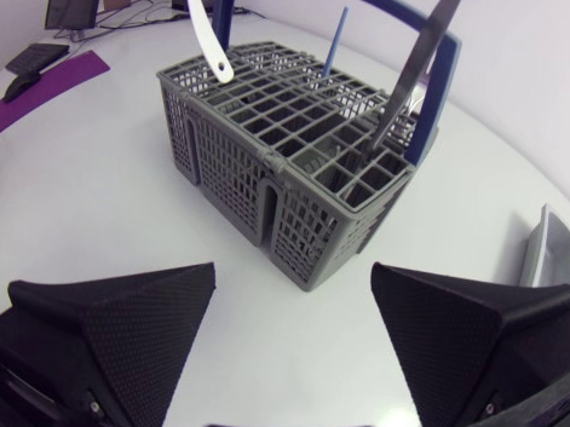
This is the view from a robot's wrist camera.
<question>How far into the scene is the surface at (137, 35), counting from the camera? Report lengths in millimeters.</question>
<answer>approximately 603 mm</answer>
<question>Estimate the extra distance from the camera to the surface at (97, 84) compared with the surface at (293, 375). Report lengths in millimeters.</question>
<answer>approximately 228 mm</answer>
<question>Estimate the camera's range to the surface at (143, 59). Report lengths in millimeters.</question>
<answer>approximately 487 mm</answer>
